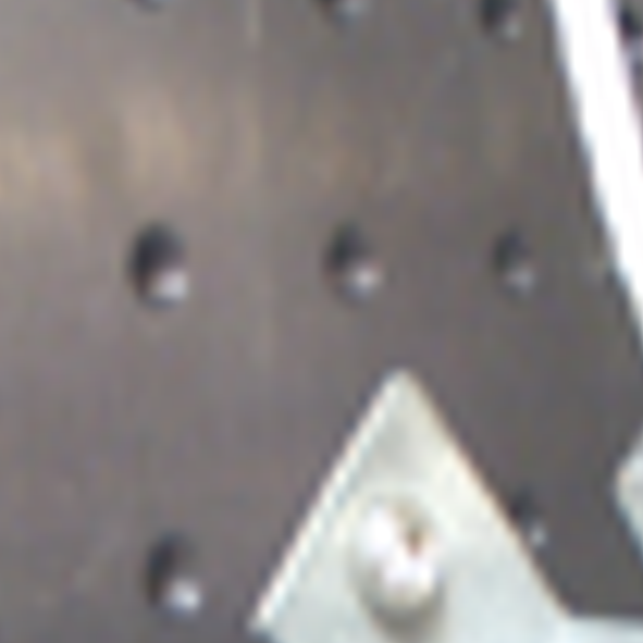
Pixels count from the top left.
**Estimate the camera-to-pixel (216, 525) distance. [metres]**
Close to 0.141 m.

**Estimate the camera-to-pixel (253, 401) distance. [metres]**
Close to 0.144 m.

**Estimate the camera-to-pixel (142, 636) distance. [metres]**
Close to 0.135 m.

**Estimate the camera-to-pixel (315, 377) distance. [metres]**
Close to 0.149 m.

